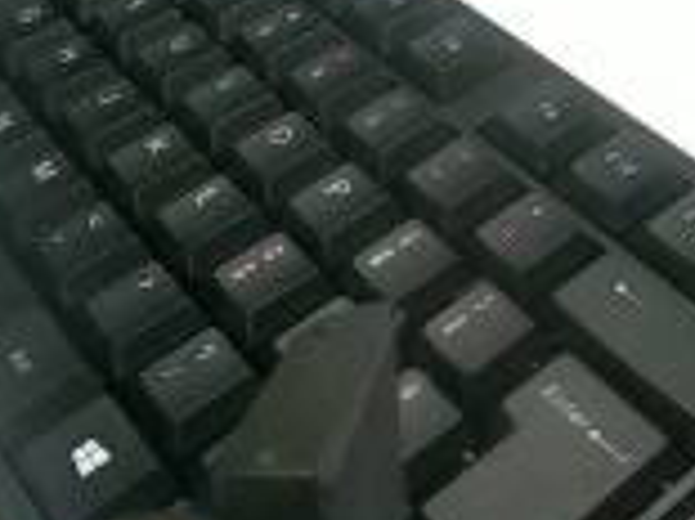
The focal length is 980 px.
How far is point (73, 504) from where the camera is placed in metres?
0.147

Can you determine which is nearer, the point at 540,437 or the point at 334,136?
the point at 540,437

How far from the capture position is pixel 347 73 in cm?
19.6

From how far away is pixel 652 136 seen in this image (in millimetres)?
174

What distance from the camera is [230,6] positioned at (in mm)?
217

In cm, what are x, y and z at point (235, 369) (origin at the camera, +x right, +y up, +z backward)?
(-1.7, -1.7, -15.5)

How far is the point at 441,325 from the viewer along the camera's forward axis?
0.152 m

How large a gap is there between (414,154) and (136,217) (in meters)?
0.051

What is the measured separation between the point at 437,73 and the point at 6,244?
0.278 ft

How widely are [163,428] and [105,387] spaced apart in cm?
1.6

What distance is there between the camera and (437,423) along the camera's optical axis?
0.141 m

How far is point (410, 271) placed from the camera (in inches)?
6.31

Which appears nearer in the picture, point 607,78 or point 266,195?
point 266,195

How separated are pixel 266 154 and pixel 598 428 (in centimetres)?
8.2

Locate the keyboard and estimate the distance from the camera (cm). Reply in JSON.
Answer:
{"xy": [239, 172], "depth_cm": 18.8}

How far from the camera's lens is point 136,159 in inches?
7.48

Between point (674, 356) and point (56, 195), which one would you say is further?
point (56, 195)

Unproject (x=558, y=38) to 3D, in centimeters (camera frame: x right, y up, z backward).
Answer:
(5.0, 5.3, -23.0)
